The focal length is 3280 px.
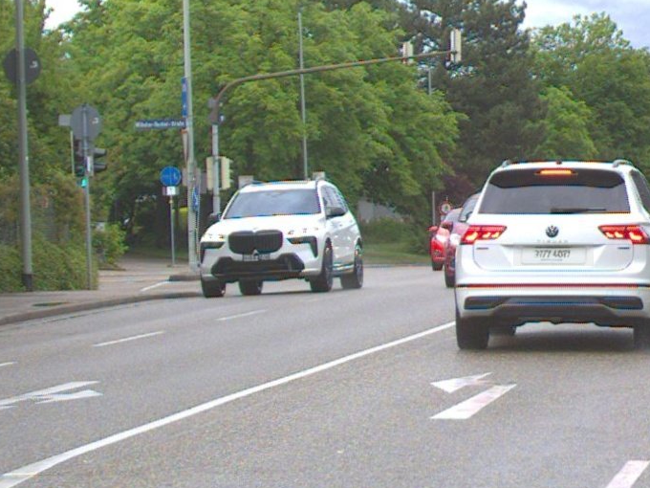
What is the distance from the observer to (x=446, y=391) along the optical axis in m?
22.9

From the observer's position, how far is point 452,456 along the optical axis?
17815 mm

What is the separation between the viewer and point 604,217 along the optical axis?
27.7 m

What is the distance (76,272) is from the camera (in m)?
51.9

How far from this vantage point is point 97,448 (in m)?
18.7

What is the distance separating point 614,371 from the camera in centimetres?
2541

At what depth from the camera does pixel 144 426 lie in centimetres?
2027

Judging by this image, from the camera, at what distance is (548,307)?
27706 millimetres

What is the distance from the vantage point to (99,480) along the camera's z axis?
16.9 m
